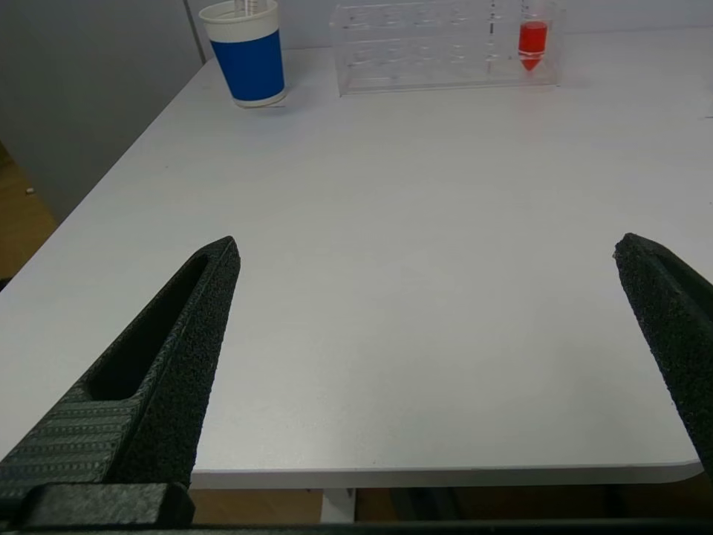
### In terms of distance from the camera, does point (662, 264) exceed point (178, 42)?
no

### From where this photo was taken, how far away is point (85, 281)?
around 35.4 cm

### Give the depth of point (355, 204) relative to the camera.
around 38.5 cm

